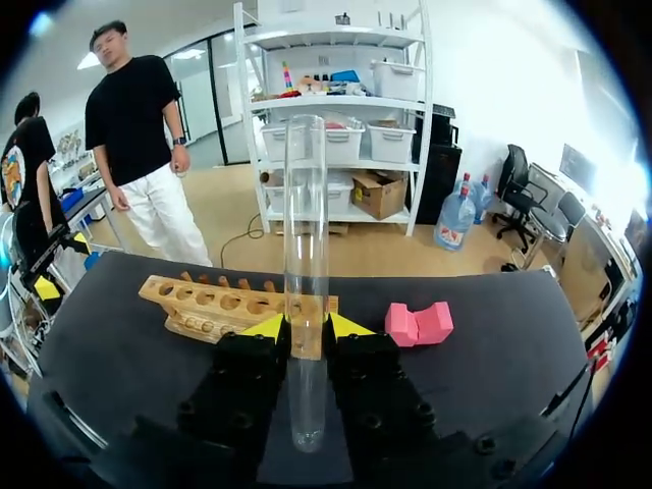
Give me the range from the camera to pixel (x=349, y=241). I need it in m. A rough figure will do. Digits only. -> 1.57
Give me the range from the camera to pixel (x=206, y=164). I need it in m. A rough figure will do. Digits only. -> 3.40
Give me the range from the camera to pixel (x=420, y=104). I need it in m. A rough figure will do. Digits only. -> 0.99
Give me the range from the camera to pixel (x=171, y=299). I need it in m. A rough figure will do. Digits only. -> 0.20
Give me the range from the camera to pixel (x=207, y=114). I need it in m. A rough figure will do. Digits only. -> 2.79
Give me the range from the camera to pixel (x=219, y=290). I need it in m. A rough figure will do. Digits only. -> 0.21
